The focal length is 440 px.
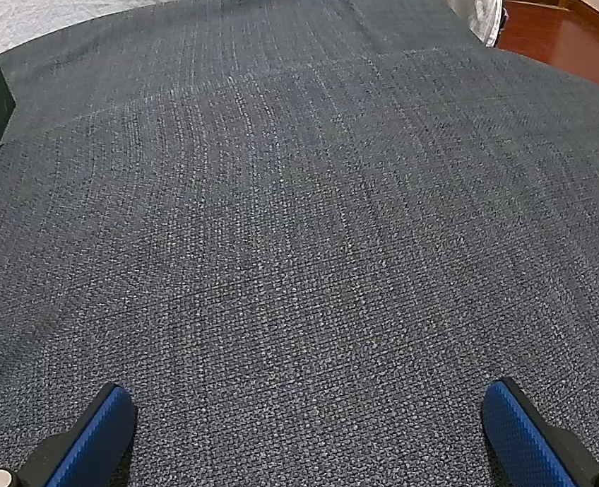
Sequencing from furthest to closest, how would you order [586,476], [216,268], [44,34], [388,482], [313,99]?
[44,34] → [313,99] → [216,268] → [388,482] → [586,476]

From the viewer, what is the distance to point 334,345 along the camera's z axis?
0.402 ft

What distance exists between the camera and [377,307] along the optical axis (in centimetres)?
13.0

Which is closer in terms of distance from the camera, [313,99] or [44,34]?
[313,99]

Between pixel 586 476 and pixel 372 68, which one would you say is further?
pixel 372 68

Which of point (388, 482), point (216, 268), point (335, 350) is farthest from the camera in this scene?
point (216, 268)

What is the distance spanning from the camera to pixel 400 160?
173 mm

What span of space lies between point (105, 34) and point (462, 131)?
30.1 cm

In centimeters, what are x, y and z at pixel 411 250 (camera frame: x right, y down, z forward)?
(3.8, 0.2, 14.3)

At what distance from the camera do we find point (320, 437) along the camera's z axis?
105 mm

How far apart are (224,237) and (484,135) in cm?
12.7

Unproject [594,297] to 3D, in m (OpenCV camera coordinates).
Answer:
(0.105, 0.018, 0.127)

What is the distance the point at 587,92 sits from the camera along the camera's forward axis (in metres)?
0.218

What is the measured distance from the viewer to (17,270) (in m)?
0.145

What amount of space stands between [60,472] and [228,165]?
135 millimetres

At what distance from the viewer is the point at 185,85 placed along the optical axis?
24.0 centimetres

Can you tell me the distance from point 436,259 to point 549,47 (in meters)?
1.869

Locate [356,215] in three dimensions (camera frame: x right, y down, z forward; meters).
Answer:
(0.020, -0.010, 0.154)

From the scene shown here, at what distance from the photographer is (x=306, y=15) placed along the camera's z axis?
1.027 ft

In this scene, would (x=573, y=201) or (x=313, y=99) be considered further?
(x=313, y=99)

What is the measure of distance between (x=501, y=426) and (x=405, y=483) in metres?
0.028

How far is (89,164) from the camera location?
0.184 metres

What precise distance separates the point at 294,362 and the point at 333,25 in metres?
0.269
